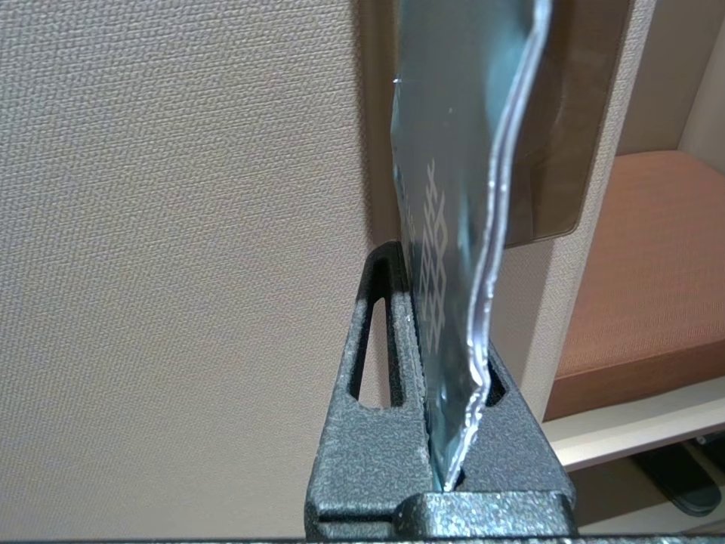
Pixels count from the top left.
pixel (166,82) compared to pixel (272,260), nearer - pixel (166,82)
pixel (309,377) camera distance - 21.7 cm
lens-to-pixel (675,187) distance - 82.3 cm
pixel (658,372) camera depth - 56.8 cm
